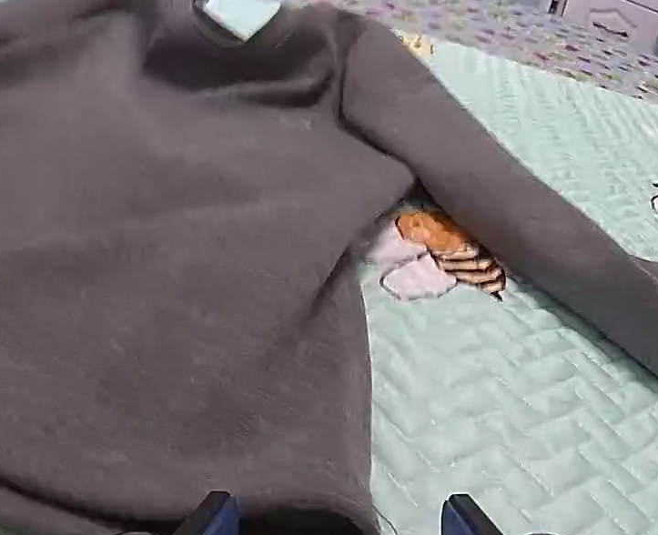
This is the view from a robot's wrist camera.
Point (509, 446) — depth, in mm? 236 millimetres
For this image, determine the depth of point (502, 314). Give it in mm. 316 millimetres
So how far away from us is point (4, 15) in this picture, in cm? 44.3 centimetres
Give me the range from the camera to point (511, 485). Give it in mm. 220 millimetres
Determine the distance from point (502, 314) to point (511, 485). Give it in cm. 11.1 centimetres
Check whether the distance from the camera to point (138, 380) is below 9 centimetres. no
